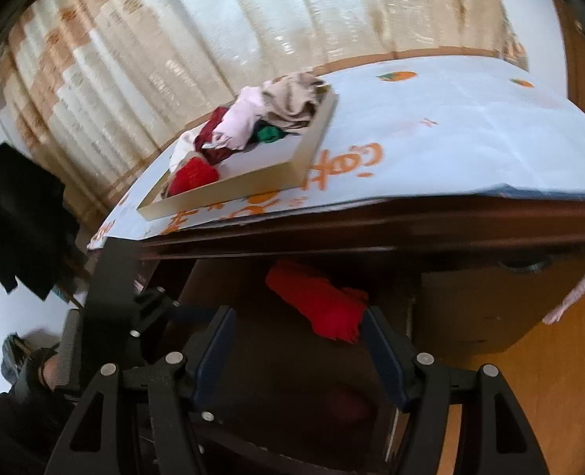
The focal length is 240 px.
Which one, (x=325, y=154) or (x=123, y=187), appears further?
(x=123, y=187)

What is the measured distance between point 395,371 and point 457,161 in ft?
0.56

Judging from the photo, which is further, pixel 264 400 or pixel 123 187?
pixel 123 187

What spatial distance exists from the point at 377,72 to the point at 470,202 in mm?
437

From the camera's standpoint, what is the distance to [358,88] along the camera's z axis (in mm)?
371

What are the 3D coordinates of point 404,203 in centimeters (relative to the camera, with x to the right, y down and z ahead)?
(7.8, -2.4, 15.8)

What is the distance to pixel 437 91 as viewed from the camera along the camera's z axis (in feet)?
0.85

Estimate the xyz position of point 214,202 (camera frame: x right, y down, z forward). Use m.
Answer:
(-0.089, -0.040, 0.268)

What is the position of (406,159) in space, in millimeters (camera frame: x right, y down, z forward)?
(96, -68, 185)

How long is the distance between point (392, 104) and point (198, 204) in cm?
28.2

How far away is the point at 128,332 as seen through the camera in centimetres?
12.4

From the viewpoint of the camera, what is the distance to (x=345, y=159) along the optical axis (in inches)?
8.61

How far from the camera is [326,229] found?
0.19 meters

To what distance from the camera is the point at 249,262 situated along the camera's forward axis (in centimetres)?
42.0

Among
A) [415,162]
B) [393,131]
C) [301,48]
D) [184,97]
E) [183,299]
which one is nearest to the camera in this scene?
[415,162]

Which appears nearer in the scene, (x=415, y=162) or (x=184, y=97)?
(x=415, y=162)

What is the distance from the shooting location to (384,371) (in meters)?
0.08

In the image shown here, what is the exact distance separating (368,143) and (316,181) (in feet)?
0.24

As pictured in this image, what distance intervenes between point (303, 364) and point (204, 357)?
22.5cm

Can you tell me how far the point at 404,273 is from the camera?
242 mm

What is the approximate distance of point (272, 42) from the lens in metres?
0.51

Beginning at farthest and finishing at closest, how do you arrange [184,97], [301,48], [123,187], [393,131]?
[123,187] → [184,97] → [301,48] → [393,131]

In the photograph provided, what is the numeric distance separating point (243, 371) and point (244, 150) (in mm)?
318
